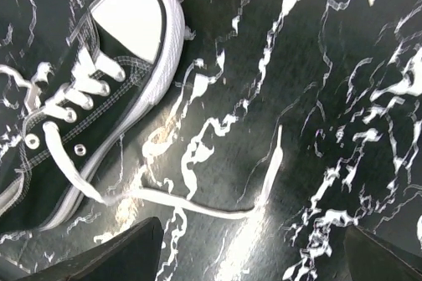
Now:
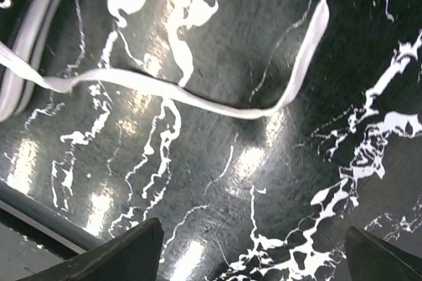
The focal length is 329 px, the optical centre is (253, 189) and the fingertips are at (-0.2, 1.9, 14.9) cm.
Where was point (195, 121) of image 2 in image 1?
[197, 222]
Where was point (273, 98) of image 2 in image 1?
[251, 204]
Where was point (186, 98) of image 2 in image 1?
[191, 206]
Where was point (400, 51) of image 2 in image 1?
[328, 173]
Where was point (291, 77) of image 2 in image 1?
[262, 190]
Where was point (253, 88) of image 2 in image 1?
[237, 198]
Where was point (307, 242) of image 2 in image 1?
out of view
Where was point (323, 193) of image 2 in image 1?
[291, 270]
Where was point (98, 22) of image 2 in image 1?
[134, 161]
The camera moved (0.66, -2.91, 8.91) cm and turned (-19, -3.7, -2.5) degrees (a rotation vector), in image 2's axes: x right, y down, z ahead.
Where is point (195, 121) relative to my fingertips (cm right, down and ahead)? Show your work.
Same point in image 1: (197, 222)
Lens distortion: small
With the camera's turn undone = (197, 222) rotated by (19, 3.7, 2.5) degrees = (219, 110)
Shift in x = 219 - 195 = 24 px
Pixels from centre = 219 - 253 = -34 px
Depth = (focal length × move right - pixels from centre × move ahead) / shift = (329 × 0.66 - (-34) × 8.91) / 24 = (217.14 - (-302.94)) / 24 = 520.08 / 24 = 21.7 cm
Right of the camera = (x - centre x) × depth / focal length = (195 - 253) × 21.7 / 329 = -3.8 cm
Down from the camera = (y - centre y) × depth / focal length = (121 - 189) × 21.7 / 329 = -4.5 cm
Offset = (right, down, depth) - fingertips = (-3.8, -4.5, 21.7) - (-0.2, 1.9, 14.9) = (-3.6, -6.4, 6.8) cm
Between the fingers? no
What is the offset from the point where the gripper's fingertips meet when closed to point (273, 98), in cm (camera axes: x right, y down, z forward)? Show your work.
Same point in image 1: (251, 204)
Lens distortion: small
With the camera's turn undone = (251, 204) rotated by (19, 3.7, 2.5) degrees = (275, 93)
Shift in y = 93 - 98 = -5 px, too small to triangulate
Estimated depth ≈ 20.3 cm
Right of the camera = (x - centre x) × depth / focal length = (273 - 253) × 20.3 / 329 = 1.2 cm
Down from the camera = (y - centre y) × depth / focal length = (98 - 189) × 20.3 / 329 = -5.6 cm
Offset = (right, down, depth) - fingertips = (1.2, -5.6, 20.3) - (-0.2, 1.9, 14.9) = (1.4, -7.5, 5.4) cm
Between the fingers? no
